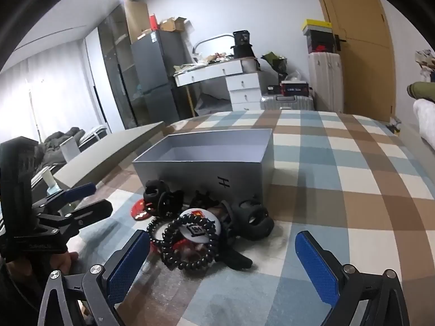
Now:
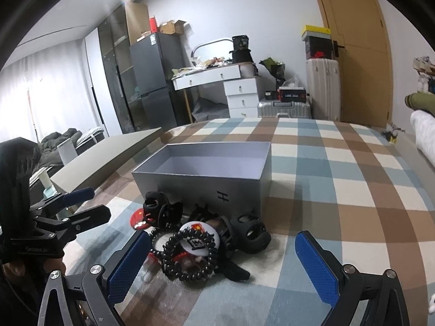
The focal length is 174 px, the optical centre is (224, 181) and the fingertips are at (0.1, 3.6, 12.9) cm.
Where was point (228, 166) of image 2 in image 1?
[229, 153]
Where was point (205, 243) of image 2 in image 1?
[205, 229]
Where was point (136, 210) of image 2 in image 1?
[137, 200]
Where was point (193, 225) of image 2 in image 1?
[193, 211]
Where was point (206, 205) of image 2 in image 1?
[207, 192]
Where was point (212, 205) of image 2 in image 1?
[213, 192]
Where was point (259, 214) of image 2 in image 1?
[261, 199]
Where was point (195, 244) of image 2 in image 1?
[195, 231]
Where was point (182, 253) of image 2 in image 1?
[181, 240]
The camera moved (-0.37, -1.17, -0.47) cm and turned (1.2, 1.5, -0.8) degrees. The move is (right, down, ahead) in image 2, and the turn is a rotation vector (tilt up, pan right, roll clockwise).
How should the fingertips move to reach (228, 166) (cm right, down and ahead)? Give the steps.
Same point in image 1: (229, 153)
Lens distortion: small
Without the rotation = (229, 153) rotated by (-1.2, -1.5, 0.8) degrees = (225, 157)
Parallax in y = 157 - 166 = -9 px, too small to triangulate
Depth: about 27.9 cm
Right of the camera: about 0.8 cm
Down from the camera: about -2.4 cm
Offset = (right, down, depth) - fingertips = (0.8, -2.4, 27.9) - (0.1, 3.6, 12.9) = (0.7, -6.0, 15.0) cm
Between the fingers? no
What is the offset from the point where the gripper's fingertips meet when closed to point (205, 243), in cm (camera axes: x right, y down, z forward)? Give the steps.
Same point in image 1: (205, 229)
Lens distortion: too large to triangulate
Depth: about 15.6 cm
Right of the camera: about -1.8 cm
Down from the camera: about 5.9 cm
Offset = (right, down, depth) - fingertips = (-1.8, 5.9, 15.6) - (0.1, 3.6, 12.9) = (-1.9, 2.3, 2.7) cm
Between the fingers? no
